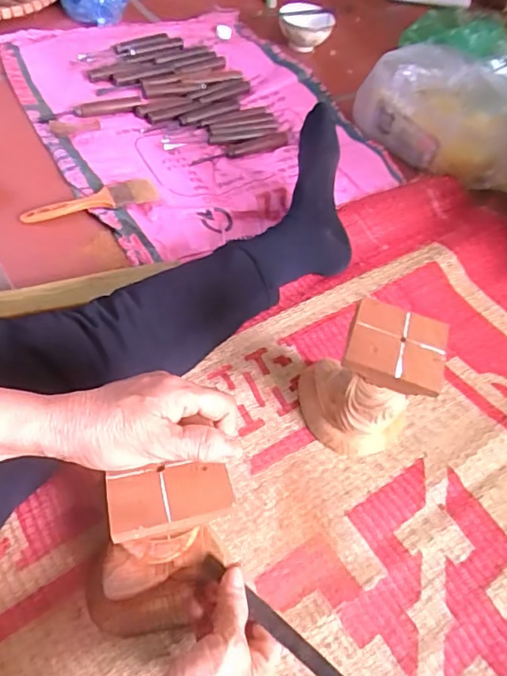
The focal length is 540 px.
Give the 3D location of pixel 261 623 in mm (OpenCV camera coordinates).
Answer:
(5, 212, 404)

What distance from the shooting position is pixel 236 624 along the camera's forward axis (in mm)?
377

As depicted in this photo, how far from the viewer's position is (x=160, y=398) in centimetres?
34.5

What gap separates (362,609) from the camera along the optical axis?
0.476 meters

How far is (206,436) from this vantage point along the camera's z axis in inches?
13.65

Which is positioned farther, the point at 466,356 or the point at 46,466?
the point at 466,356

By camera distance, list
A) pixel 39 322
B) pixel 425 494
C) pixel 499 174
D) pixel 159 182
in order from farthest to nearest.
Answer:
pixel 499 174 → pixel 159 182 → pixel 425 494 → pixel 39 322

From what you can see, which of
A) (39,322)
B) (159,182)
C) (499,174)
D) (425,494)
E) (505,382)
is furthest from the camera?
(499,174)

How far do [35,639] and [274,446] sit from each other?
268 millimetres

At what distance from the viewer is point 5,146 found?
788mm

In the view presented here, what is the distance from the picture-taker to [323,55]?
1.053m

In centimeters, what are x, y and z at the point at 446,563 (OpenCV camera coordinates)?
(17.8, 20.9, 51.1)

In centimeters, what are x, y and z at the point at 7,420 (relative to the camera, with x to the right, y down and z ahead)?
(-14.7, 4.9, 31.5)

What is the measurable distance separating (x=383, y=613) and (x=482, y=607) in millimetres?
93

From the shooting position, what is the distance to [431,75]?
800 mm

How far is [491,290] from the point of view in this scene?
724mm

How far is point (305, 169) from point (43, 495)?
474mm

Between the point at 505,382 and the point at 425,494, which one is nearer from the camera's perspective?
the point at 425,494

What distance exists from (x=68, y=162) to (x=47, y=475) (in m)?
0.464

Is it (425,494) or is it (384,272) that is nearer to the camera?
(425,494)

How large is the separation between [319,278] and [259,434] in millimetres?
237

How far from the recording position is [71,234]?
0.688 metres

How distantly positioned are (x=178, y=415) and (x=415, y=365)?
0.640 feet
